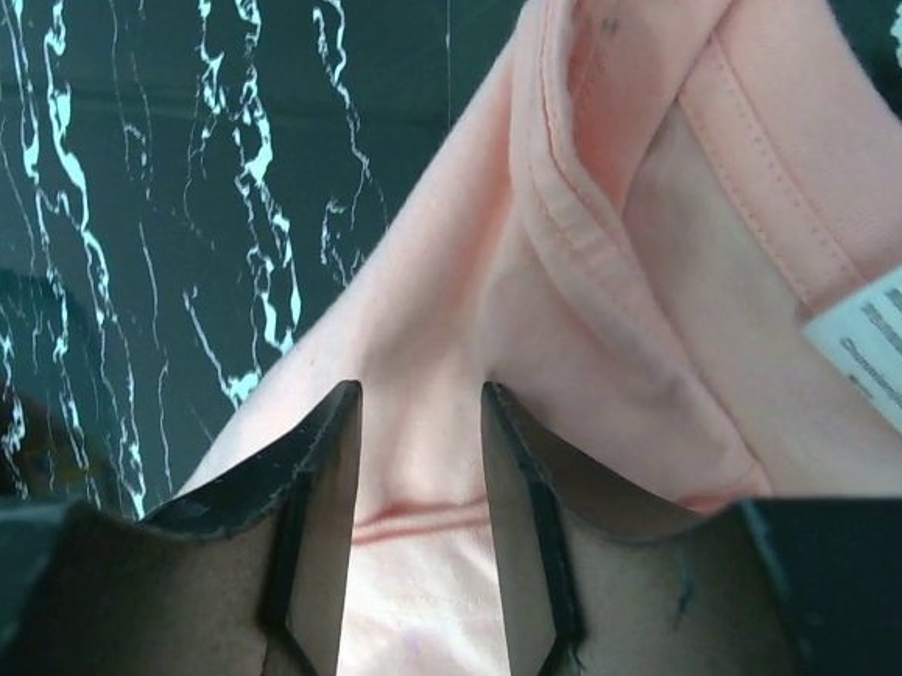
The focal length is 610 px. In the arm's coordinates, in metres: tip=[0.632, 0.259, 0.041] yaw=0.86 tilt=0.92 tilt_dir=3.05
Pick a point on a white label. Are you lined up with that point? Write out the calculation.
White label: at (868, 334)
Spot straight below the gripper: (433, 387)
Offset right in the image ≈ 0.087 m
Offset up in the image ≈ 0.023 m
Image right, in the arm's axes = (cos(yaw), sin(yaw)) = (cos(0.86), sin(0.86)) = (0.652, 0.758)
Image up, in the arm's axes = (-sin(yaw), cos(yaw)) = (-0.758, 0.652)
Move = offset right × image right + offset up × image up = 0.087 × (0.652, 0.758) + 0.023 × (-0.758, 0.652) = (0.039, 0.081) m
Goal = tip + move = (0.632, 0.259) + (0.039, 0.081) = (0.671, 0.340) m
Length of the move = √(0.039² + 0.081²) = 0.090 m
Lined up (within 0.02 m)? 0.090 ≥ 0.02, so no
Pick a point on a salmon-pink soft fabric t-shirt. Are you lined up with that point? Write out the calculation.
Salmon-pink soft fabric t-shirt: at (675, 173)
Spot straight below the gripper: (433, 387)
Offset right in the image ≈ 0.054 m
Offset up in the image ≈ 0.051 m
Image right, in the arm's axes = (cos(yaw), sin(yaw)) = (cos(0.86), sin(0.86)) = (0.652, 0.758)
Image up, in the arm's axes = (-sin(yaw), cos(yaw)) = (-0.758, 0.652)
Move = offset right × image right + offset up × image up = 0.054 × (0.652, 0.758) + 0.051 × (-0.758, 0.652) = (-0.003, 0.074) m
Goal = tip + move = (0.632, 0.259) + (-0.003, 0.074) = (0.629, 0.333) m
Length of the move = √((-0.003)² + 0.074²) = 0.074 m
Lined up (within 0.02 m)? 0.074 ≥ 0.02, so no
